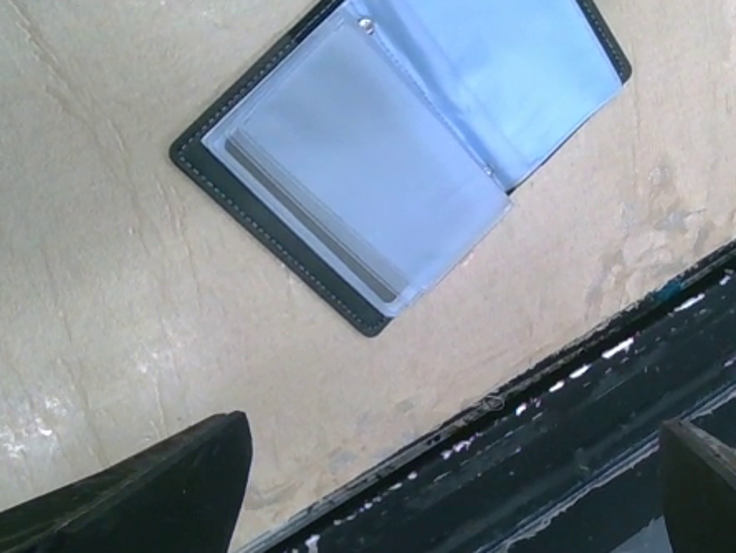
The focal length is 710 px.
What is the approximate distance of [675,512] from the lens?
0.124 metres

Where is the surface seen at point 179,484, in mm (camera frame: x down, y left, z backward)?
(33, 29, -117)

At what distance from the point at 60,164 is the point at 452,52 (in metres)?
0.138

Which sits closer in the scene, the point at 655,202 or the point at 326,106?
the point at 326,106

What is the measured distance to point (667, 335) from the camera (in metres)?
0.338

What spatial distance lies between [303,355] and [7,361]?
0.327 ft

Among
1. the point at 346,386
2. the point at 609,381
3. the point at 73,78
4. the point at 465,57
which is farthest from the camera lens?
the point at 609,381

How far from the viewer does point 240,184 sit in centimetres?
25.9

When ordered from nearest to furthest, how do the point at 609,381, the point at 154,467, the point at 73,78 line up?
the point at 154,467, the point at 73,78, the point at 609,381

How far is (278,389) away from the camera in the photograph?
0.956ft

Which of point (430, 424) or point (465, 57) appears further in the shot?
point (430, 424)

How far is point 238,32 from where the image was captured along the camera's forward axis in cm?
25.3

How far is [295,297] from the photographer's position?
0.283m

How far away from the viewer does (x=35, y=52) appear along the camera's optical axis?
23.9 cm

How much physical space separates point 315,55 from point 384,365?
0.126 m

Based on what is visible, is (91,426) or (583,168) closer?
(91,426)

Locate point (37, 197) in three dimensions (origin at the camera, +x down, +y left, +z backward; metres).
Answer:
(-0.025, 0.104, -0.250)

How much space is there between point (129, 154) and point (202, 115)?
27mm

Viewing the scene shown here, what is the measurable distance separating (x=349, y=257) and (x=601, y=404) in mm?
155

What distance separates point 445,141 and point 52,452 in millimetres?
182

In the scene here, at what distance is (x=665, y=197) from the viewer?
32.0cm

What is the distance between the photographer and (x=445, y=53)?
0.264 m

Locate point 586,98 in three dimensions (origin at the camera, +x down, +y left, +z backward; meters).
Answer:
(-0.072, -0.088, -0.281)
